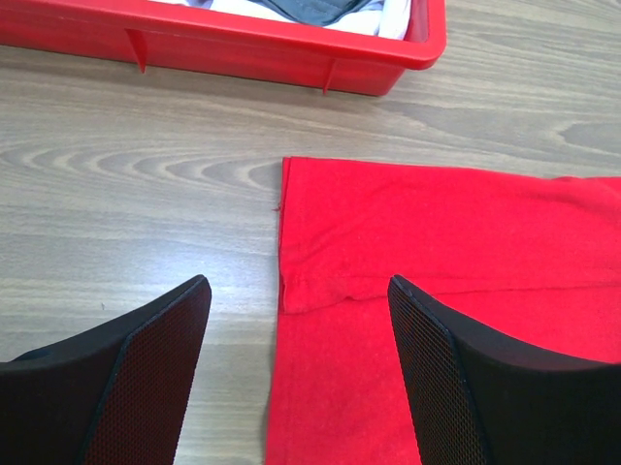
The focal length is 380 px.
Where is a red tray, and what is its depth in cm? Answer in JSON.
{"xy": [146, 33], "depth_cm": 26.2}
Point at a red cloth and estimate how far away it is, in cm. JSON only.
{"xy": [516, 251], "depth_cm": 32.7}
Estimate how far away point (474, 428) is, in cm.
7.1
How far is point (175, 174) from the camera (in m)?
0.29
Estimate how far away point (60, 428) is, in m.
0.06
